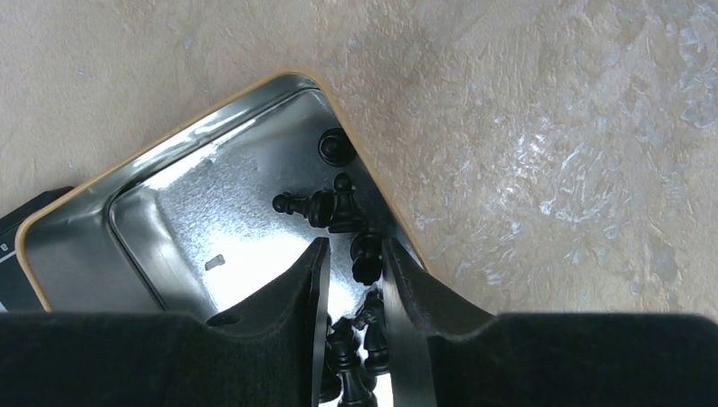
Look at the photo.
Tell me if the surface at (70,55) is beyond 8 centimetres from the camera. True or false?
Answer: True
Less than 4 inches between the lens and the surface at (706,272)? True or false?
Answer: False
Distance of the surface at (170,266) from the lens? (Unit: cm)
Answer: 17.5 centimetres
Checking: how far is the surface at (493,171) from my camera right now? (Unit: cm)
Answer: 16.8 centimetres
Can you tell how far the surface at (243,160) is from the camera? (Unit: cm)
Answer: 16.6 centimetres
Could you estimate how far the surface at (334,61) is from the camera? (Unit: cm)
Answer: 16.2 centimetres
